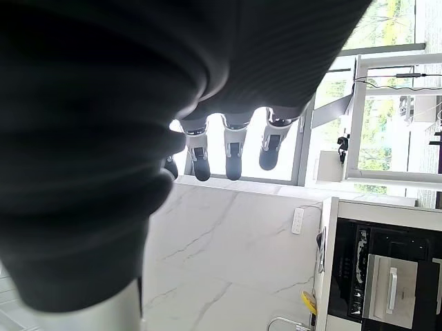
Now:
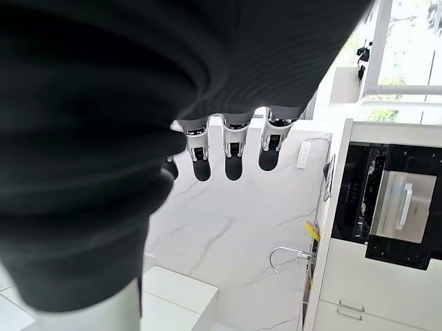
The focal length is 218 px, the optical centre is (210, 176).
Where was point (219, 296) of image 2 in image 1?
out of view
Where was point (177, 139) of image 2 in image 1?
on the gripper
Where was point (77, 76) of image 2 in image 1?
on the gripper
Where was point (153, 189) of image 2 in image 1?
on the gripper
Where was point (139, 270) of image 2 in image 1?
on the gripper
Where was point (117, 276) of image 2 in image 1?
on the gripper
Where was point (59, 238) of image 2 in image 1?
on the gripper
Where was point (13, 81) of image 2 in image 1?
on the gripper
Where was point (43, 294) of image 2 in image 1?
on the gripper
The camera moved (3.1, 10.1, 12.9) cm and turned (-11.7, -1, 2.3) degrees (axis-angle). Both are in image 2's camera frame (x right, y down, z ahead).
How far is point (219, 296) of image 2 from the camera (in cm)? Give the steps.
In image 1: out of view, so can't triangulate
Depth ≈ 142.2 cm
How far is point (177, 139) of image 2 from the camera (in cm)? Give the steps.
In image 1: it moves with the camera, so can't triangulate
Depth ≈ 7.2 cm
